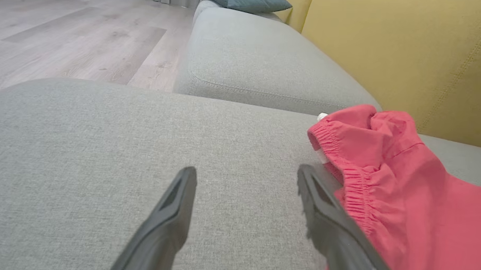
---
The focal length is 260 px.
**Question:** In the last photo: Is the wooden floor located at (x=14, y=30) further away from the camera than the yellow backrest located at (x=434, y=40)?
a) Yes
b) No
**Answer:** a

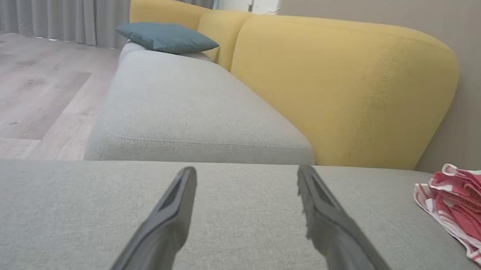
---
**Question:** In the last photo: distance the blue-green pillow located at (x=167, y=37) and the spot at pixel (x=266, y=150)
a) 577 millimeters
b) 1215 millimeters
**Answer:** b

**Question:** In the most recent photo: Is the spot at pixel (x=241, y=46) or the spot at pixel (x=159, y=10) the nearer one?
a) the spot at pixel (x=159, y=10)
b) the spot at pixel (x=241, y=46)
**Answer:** b

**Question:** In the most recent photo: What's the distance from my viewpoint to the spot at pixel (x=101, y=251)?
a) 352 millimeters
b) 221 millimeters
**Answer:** b

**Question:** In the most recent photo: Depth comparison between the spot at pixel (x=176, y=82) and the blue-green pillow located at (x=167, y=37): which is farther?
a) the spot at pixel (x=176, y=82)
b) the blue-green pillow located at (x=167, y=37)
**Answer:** b

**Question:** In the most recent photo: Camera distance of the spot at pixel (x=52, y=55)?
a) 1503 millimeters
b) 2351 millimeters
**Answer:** b

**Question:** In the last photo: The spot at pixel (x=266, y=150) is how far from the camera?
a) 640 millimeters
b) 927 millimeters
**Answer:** a

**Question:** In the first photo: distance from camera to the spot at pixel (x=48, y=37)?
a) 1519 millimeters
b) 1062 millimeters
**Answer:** a

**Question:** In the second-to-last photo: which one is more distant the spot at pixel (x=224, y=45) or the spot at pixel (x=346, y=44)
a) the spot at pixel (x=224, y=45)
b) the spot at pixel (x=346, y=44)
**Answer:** b

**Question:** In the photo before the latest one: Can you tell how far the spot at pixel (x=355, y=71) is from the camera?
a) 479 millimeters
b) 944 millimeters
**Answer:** b

